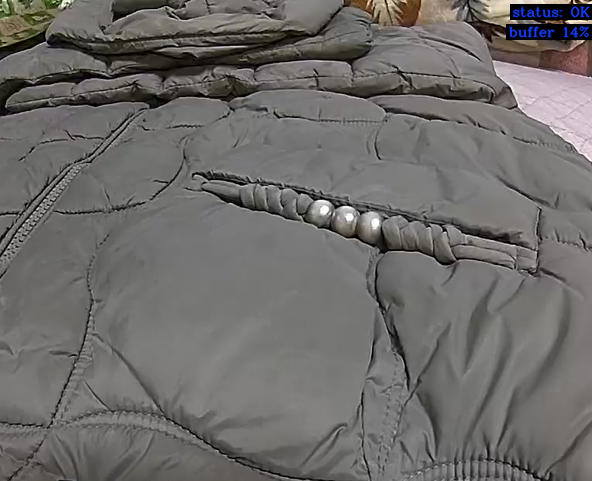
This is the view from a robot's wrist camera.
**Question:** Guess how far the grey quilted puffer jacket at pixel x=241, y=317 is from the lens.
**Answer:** That's 130 millimetres.

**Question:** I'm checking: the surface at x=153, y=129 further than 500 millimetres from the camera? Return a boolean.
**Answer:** False

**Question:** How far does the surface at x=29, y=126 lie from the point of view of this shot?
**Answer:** Around 296 millimetres.

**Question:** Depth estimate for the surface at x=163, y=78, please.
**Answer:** Close to 344 millimetres.

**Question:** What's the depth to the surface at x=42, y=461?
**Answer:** It's about 97 millimetres away.

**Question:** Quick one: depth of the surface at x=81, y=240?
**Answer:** 162 millimetres, roughly.

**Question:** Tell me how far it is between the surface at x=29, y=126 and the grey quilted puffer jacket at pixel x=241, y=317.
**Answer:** Roughly 261 millimetres.

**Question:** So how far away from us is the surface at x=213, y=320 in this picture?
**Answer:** Its depth is about 129 millimetres.

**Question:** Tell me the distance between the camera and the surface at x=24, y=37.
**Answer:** About 639 millimetres.

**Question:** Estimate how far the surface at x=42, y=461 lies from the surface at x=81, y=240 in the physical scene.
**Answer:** 87 millimetres

